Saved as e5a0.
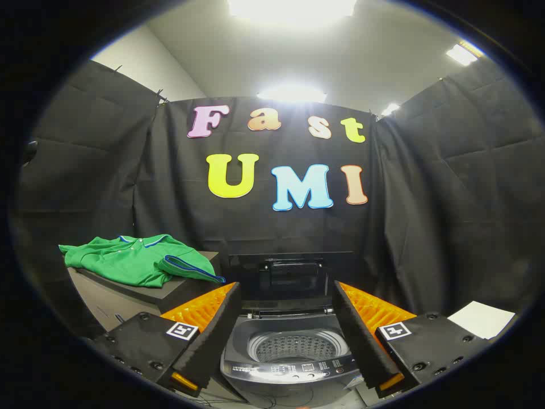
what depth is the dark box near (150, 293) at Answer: 0.216 meters
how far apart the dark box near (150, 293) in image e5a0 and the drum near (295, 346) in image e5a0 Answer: 0.445 meters
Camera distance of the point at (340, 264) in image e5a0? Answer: 0.480 meters
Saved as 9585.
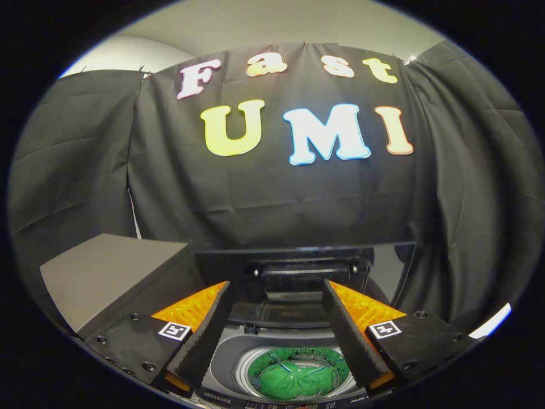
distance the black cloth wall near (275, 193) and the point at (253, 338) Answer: 0.647 meters
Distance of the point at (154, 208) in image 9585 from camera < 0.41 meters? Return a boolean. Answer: false
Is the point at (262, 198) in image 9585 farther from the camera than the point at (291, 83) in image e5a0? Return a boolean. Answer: false
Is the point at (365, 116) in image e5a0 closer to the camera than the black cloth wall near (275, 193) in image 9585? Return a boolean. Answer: false
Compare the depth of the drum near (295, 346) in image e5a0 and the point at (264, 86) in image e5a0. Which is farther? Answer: the point at (264, 86) in image e5a0
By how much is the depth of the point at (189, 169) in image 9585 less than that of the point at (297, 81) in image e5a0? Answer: 1.299 meters
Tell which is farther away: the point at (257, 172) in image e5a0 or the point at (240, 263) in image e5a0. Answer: the point at (257, 172) in image e5a0
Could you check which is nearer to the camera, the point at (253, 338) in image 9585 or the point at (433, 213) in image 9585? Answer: the point at (253, 338) in image 9585
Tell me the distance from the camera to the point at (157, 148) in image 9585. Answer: 0.821 meters
